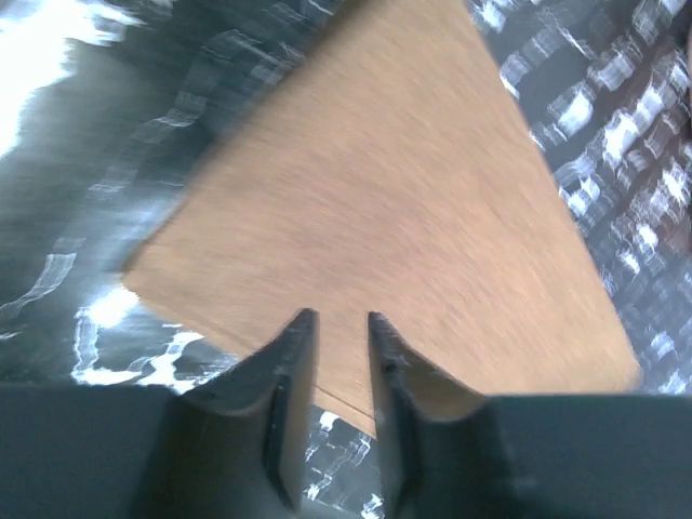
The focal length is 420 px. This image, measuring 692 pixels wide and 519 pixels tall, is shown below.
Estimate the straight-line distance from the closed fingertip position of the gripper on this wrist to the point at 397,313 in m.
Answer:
0.16

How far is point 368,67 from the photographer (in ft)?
0.73

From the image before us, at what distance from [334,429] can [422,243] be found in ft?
0.54

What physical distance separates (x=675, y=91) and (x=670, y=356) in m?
0.36

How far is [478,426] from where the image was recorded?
3.5 centimetres

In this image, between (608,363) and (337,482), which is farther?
(608,363)

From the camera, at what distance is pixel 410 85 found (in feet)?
0.78

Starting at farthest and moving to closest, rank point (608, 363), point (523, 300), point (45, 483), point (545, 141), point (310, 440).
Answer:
point (608, 363) → point (523, 300) → point (310, 440) → point (545, 141) → point (45, 483)

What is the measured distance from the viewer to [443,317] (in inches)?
12.87

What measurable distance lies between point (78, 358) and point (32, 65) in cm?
14.5

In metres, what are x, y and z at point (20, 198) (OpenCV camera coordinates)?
(-0.145, -0.029, 0.185)

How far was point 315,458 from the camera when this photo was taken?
1.113ft

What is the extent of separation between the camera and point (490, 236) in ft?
1.02

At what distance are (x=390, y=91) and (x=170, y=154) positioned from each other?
4.79 inches

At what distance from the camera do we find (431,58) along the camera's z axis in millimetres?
235

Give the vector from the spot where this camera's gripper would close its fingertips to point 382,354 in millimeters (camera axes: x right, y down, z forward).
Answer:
(10, 2, -49)

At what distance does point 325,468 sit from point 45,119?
1.015ft

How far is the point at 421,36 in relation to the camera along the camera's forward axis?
0.23m

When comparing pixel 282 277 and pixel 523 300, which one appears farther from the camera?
pixel 523 300

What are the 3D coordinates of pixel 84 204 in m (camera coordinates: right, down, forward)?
(-0.123, -0.028, 0.196)

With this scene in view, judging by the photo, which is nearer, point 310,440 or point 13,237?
point 13,237

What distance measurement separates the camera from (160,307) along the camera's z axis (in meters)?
0.23

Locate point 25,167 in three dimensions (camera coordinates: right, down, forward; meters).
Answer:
(-0.140, -0.042, 0.181)

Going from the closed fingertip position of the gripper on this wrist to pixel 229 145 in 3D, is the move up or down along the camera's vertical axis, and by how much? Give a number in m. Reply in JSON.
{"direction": "up", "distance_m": 0.079}

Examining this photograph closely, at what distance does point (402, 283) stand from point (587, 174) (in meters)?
0.17

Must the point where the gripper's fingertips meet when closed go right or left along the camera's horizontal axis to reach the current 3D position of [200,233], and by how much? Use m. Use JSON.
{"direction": "left", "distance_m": 0.076}

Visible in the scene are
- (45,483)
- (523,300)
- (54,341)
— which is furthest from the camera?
(523,300)
